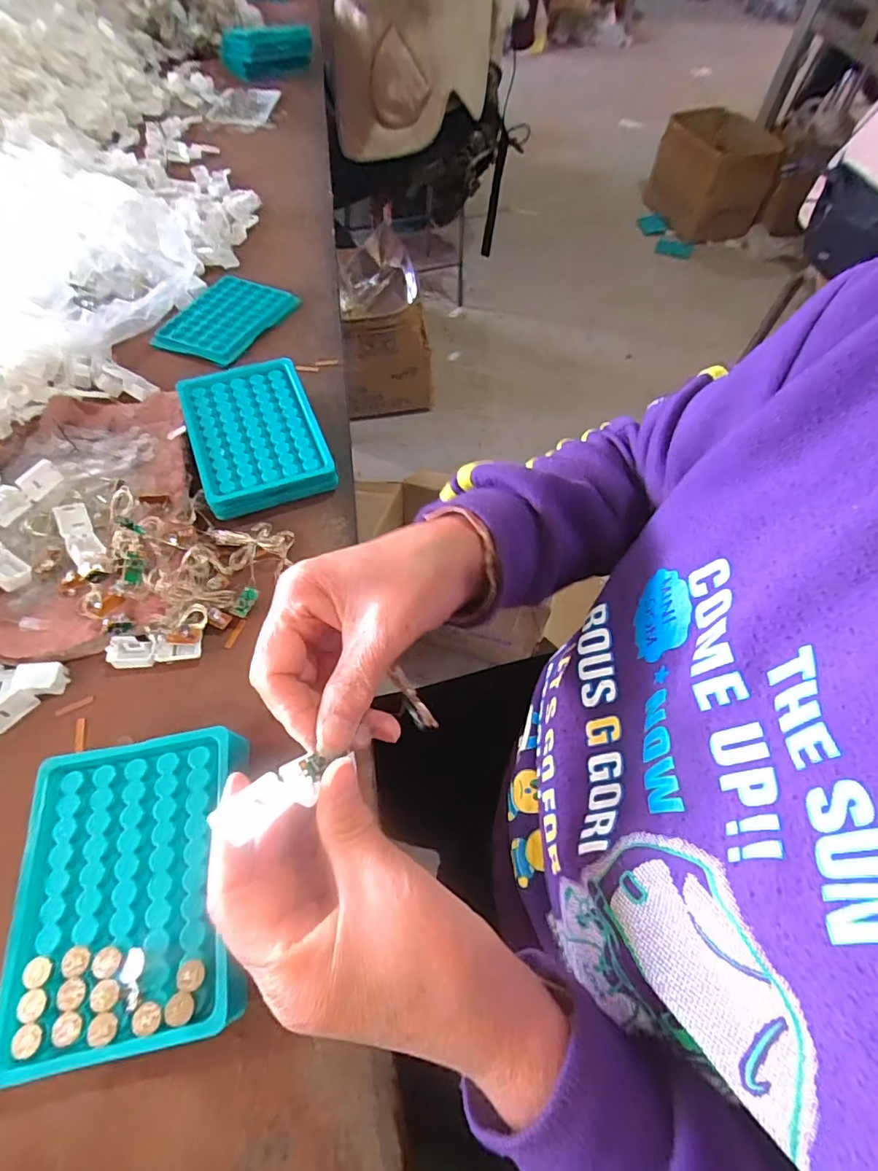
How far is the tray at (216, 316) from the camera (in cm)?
53.8
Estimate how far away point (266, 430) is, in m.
0.41
